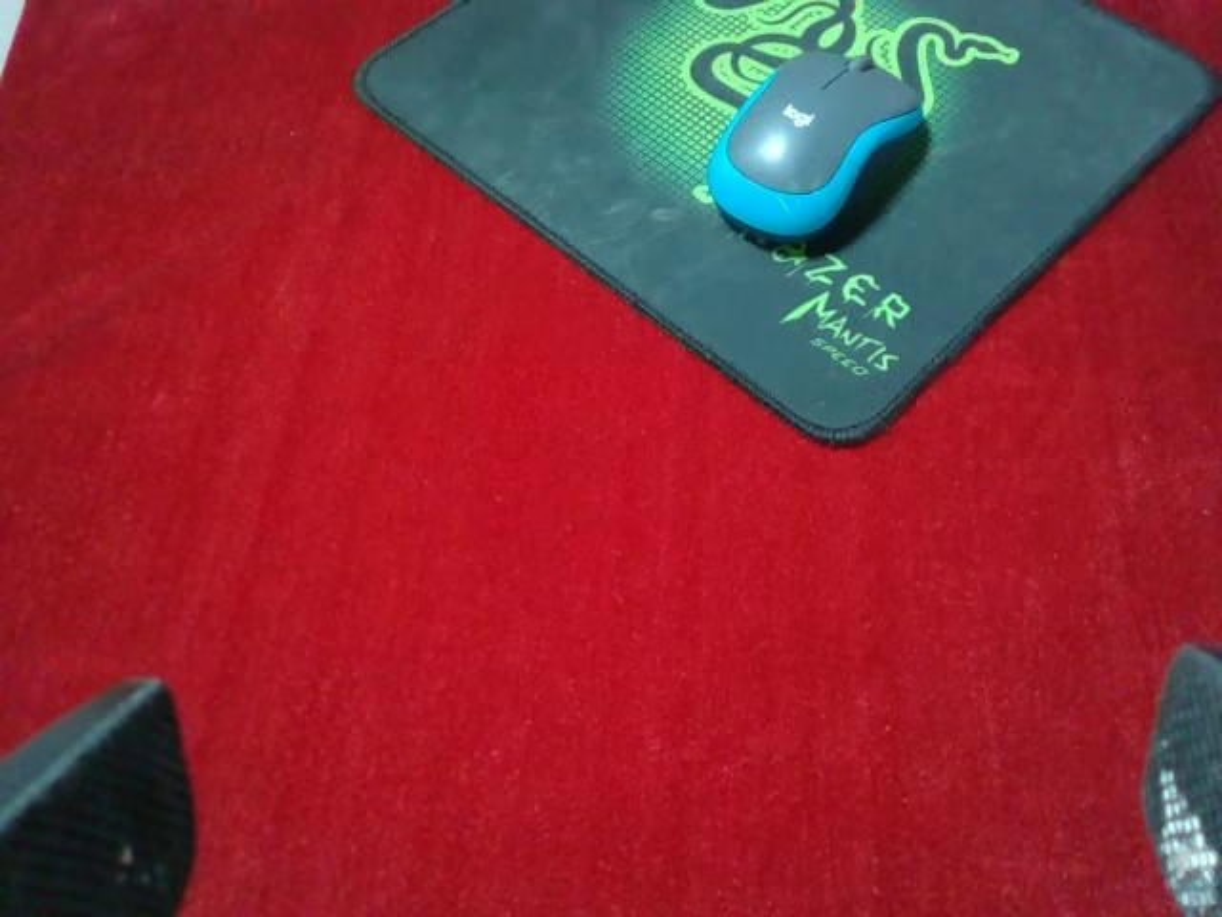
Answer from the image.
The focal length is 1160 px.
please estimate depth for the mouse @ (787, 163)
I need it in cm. That's 42 cm.
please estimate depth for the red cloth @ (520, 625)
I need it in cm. That's 37 cm.
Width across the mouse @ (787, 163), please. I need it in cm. It's about 5 cm across.
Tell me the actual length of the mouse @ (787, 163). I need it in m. Approximately 0.08 m.
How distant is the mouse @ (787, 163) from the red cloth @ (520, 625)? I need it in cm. Around 19 cm, point to point.
